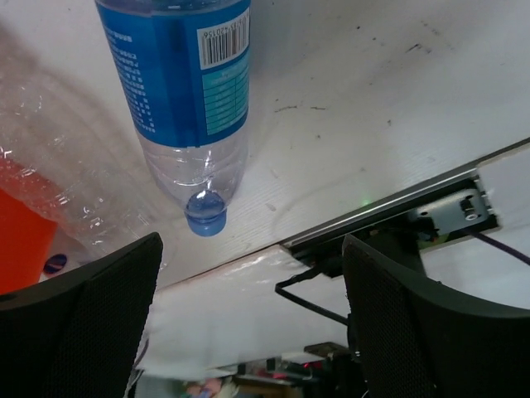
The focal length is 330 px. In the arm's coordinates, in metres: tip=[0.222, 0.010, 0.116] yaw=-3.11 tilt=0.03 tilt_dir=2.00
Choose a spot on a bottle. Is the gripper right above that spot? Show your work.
Bottle: pixel (179, 51)
Going straight down, the gripper lands at: (255, 101)
Gap right in the picture ≈ -0.027 m
Gap up in the picture ≈ 0.066 m
Picture right, in the arm's axes = (cos(yaw), sin(yaw)) = (cos(-3.11), sin(-3.11)) = (-1.000, -0.032)
Picture up, in the arm's axes = (-sin(yaw), cos(yaw)) = (0.032, -1.000)
Move = gap right × picture right + gap up × picture up = -0.027 × (-1.000, -0.032) + 0.066 × (0.032, -1.000) = (0.029, -0.065) m
New position = tip + move = (0.222, 0.010) + (0.029, -0.065) = (0.251, -0.055) m
Length of the move = √(0.029² + (-0.065)²) = 0.071 m
Lined up (within 0.02 m)? 0.071 ≥ 0.02, so no
